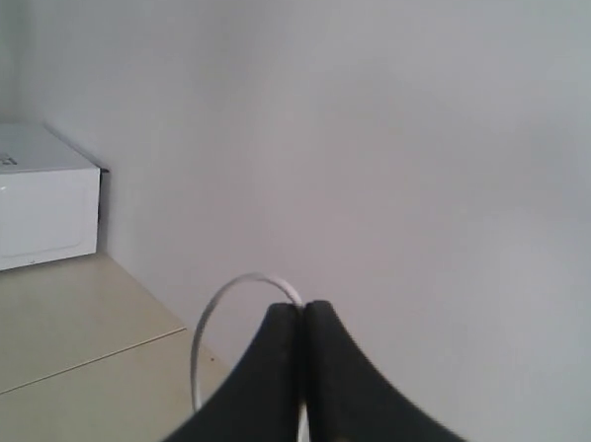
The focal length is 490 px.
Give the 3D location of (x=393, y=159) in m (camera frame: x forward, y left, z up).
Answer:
(0.633, -0.128, 0.081)

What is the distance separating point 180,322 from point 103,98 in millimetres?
558

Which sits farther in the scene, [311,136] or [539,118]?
[311,136]

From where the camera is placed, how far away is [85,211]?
1228 millimetres

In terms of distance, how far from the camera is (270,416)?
72 mm

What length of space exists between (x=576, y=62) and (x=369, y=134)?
0.25 metres

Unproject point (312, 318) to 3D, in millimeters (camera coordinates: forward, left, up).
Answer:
(107, -4, -21)

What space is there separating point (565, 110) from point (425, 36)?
0.588 ft

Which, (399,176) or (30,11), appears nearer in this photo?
(399,176)

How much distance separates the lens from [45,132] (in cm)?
137.3

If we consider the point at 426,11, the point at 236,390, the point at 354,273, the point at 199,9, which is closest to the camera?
the point at 236,390

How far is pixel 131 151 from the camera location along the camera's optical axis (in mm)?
1108

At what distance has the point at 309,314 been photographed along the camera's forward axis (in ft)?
0.36

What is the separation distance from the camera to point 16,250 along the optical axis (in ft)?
3.80

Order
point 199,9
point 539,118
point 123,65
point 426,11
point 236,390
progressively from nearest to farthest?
point 236,390 → point 539,118 → point 426,11 → point 199,9 → point 123,65

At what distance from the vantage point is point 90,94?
1.19 metres

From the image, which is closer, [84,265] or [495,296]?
[495,296]

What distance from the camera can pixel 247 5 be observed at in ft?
2.52

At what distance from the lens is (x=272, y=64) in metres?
0.75

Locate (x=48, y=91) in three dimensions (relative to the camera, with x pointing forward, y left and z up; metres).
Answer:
(1.346, 0.684, 0.361)

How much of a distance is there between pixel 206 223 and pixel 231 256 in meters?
0.09

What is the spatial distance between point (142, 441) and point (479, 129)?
0.70 m

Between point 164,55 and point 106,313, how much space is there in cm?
57.5
